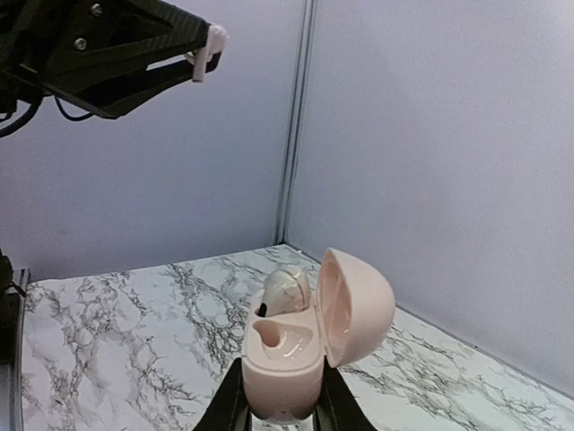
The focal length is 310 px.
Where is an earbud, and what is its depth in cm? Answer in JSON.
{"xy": [285, 289], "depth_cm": 8.9}
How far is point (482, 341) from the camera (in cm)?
49.7
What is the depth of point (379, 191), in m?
0.699
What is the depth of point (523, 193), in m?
0.437
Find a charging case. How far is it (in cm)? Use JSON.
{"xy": [298, 345], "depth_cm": 7.3}
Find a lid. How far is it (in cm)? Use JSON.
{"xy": [355, 298], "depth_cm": 6.7}
